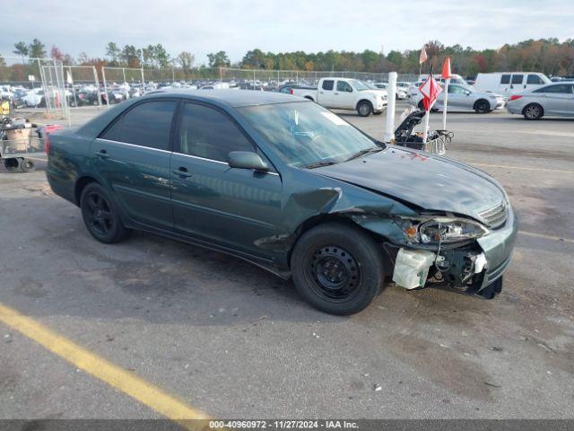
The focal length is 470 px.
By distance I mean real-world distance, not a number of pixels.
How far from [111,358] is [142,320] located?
19.7 inches

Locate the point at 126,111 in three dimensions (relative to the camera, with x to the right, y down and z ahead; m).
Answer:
(-1.66, -1.07, 4.84)

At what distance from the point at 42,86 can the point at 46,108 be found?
4.03 ft

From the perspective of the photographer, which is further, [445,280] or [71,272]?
[71,272]

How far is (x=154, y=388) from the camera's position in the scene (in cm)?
283

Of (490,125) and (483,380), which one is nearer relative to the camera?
(483,380)

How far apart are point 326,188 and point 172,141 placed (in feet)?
5.53

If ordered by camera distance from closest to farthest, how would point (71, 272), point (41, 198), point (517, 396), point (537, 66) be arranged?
point (517, 396)
point (71, 272)
point (41, 198)
point (537, 66)

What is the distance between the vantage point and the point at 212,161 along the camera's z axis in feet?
13.3

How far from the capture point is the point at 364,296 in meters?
3.44

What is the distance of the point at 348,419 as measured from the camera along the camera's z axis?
8.41ft

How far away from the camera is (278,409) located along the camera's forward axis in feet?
8.65

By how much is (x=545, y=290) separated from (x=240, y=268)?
8.95 ft

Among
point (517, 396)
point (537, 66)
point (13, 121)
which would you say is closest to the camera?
point (517, 396)

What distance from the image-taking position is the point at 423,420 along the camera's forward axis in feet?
8.36

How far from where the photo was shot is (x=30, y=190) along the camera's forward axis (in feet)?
25.4

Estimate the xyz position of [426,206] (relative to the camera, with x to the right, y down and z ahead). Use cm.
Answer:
(96, -6, 321)

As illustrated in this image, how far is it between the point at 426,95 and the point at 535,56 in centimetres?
6746

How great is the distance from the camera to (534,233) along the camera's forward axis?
5.51 m

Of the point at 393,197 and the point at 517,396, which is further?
the point at 393,197

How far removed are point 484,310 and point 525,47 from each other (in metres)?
87.2

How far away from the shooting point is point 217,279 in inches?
169

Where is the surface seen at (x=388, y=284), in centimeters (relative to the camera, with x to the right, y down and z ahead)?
(88, 60, 406)
